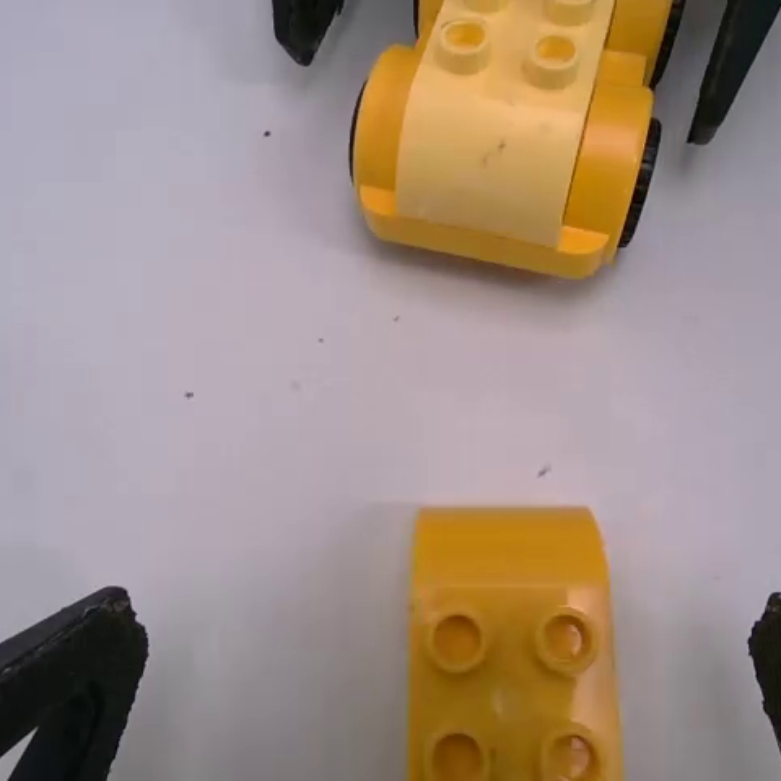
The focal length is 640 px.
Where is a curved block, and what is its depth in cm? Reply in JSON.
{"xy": [508, 562], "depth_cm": 10.2}
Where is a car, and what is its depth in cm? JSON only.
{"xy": [501, 148], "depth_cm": 11.5}
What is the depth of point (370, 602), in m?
0.120
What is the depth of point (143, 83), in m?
0.171
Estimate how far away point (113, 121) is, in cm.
16.7
